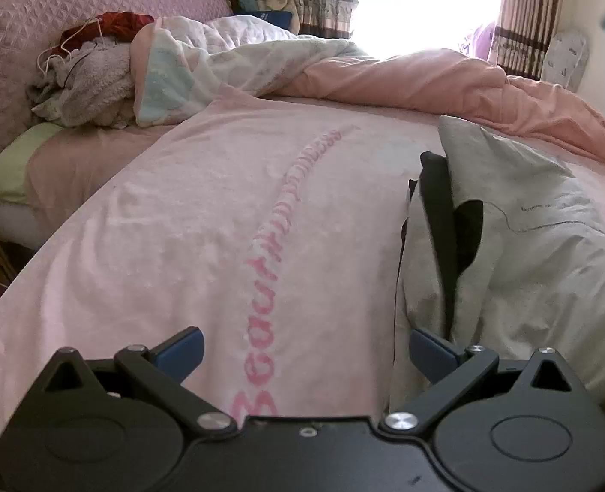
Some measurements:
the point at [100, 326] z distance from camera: 8.8 inches
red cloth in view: true
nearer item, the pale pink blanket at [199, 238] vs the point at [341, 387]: the point at [341, 387]
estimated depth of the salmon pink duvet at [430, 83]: 26.6 inches
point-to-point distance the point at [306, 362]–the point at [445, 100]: 29.6 inches
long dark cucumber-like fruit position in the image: long dark cucumber-like fruit not visible
